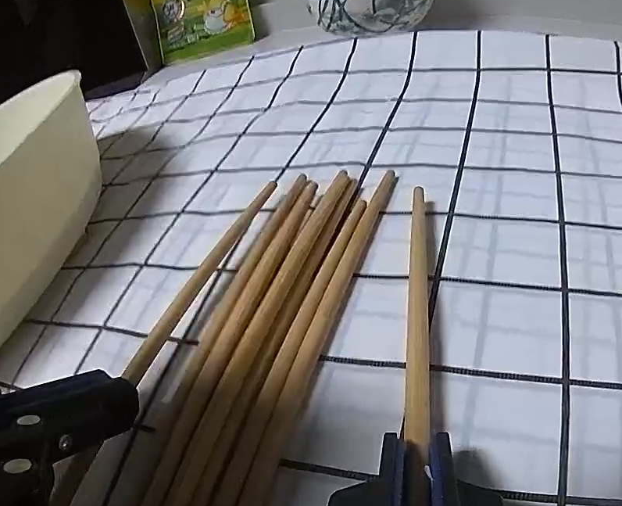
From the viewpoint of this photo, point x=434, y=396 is 138 millimetres away.
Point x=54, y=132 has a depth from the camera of 227 millimetres.
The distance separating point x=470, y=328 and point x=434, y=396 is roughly 29 millimetres.
